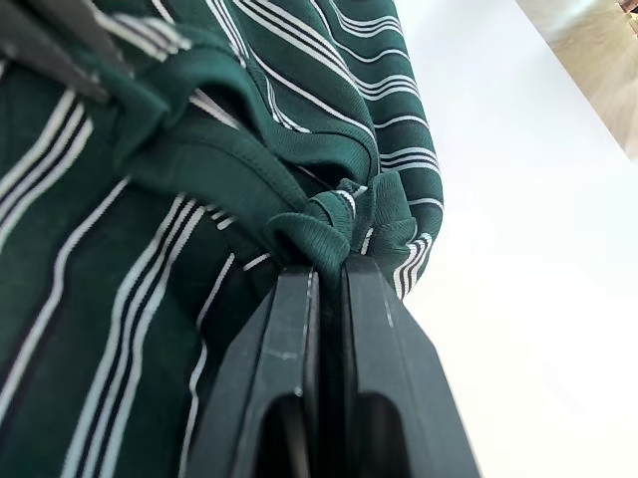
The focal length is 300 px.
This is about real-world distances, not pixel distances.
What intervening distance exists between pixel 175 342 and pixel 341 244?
48 mm

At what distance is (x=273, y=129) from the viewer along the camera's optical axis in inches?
3.89

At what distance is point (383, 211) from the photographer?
96mm

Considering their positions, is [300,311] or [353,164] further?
[353,164]

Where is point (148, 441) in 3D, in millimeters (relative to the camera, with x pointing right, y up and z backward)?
(-35, -39, -62)

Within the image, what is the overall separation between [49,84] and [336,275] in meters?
0.078

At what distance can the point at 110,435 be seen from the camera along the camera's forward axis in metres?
0.059

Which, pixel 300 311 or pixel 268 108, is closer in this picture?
pixel 300 311

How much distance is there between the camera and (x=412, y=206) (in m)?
0.108

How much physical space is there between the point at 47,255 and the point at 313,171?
0.074 m

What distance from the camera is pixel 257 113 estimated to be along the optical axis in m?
0.090

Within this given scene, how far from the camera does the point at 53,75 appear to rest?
6.5 centimetres

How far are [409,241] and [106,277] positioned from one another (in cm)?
8.3

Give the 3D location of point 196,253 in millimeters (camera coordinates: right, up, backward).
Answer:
(-33, 0, -81)

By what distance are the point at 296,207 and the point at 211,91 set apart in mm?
38

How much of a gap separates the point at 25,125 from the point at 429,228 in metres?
0.111

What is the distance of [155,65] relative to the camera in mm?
70

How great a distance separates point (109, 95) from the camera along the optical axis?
2.57 inches

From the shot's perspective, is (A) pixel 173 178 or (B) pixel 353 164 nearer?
(A) pixel 173 178

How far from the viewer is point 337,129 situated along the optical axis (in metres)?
0.108

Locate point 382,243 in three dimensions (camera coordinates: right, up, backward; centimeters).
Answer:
(1.9, 0.3, -9.3)
